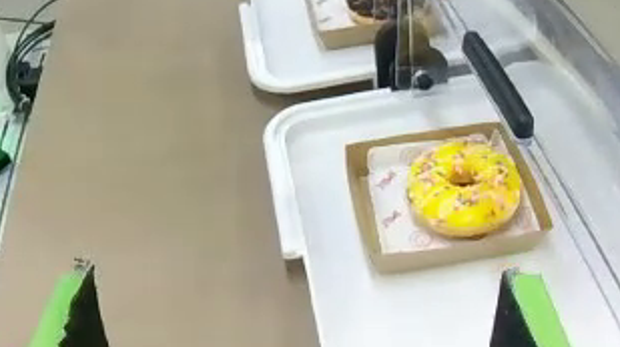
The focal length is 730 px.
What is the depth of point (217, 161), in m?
0.68
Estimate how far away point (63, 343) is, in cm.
11.5
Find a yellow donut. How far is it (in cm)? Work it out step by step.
Position in the image: (460, 185)
Edges: (408, 189), (520, 189)
Apparent size = 520 - 408 = 112 px
True size ≈ 9.1 cm
Distance = focal length · true size / apparent size = 730 · 9.1 / 112 = 59.3 cm
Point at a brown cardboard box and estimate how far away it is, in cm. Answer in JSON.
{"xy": [496, 245], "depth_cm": 52.5}
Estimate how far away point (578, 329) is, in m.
0.46
